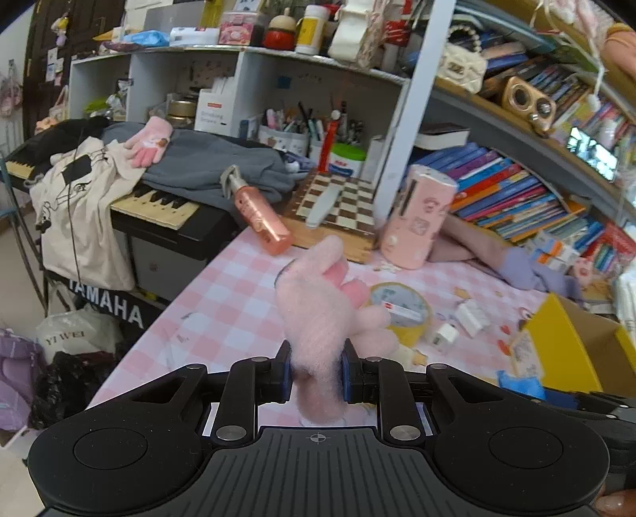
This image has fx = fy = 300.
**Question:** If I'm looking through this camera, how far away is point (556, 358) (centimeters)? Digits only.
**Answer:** 27.2

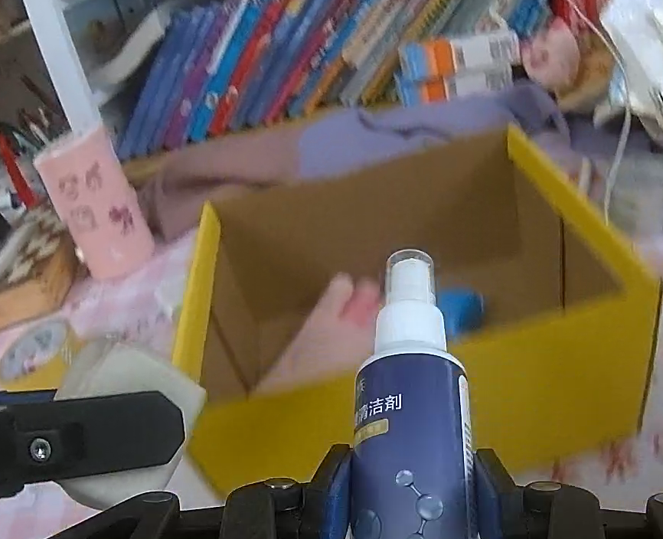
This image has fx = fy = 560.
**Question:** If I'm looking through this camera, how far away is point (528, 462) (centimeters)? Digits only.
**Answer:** 29.1

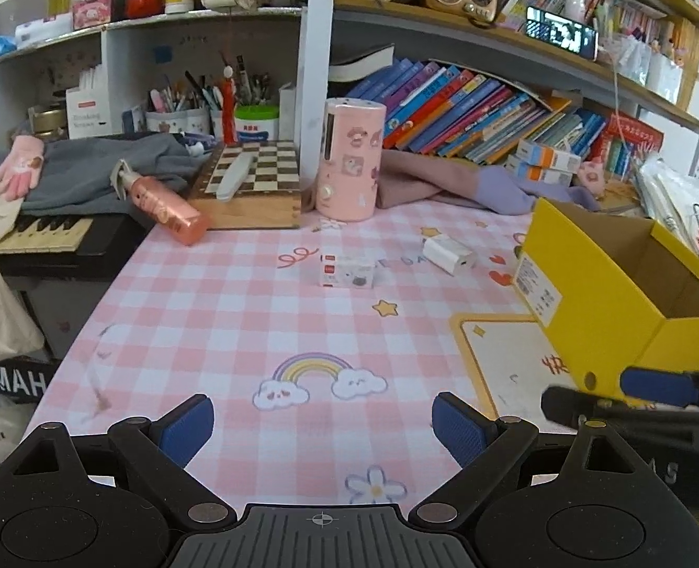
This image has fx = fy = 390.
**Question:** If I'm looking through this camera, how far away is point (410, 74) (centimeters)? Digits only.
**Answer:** 65.2

